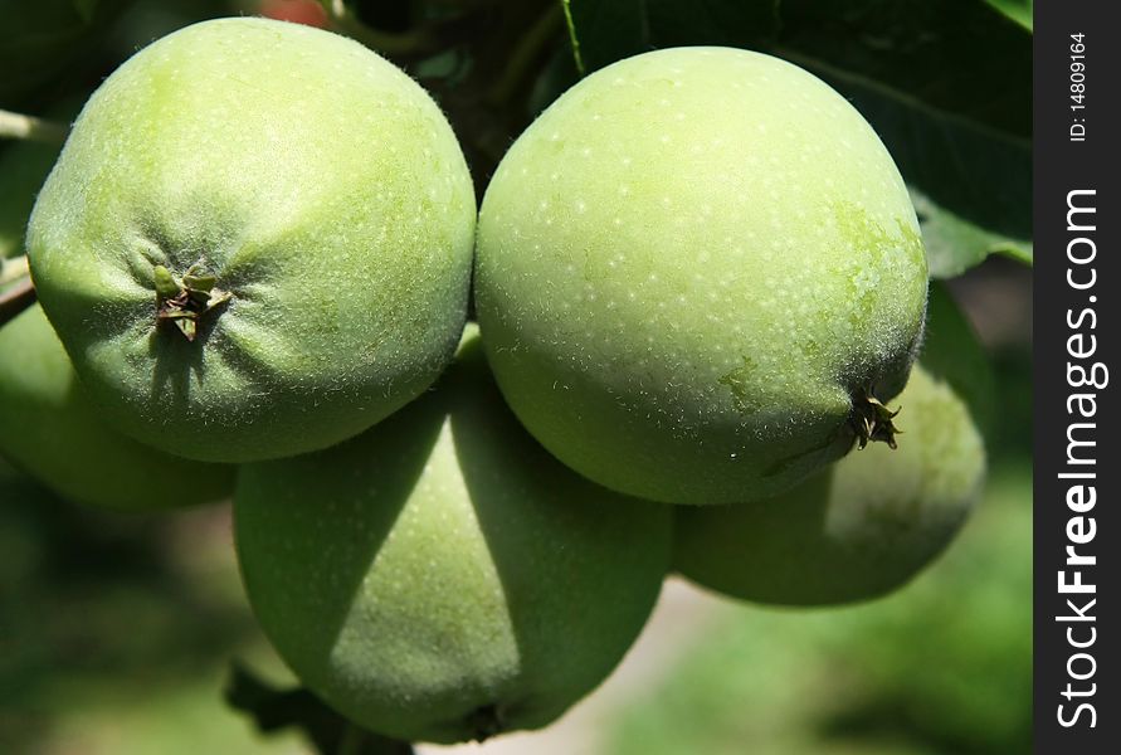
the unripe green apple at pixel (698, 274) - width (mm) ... 59
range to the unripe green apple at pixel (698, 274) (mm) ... 252
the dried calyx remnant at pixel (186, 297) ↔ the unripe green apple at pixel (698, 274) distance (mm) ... 65
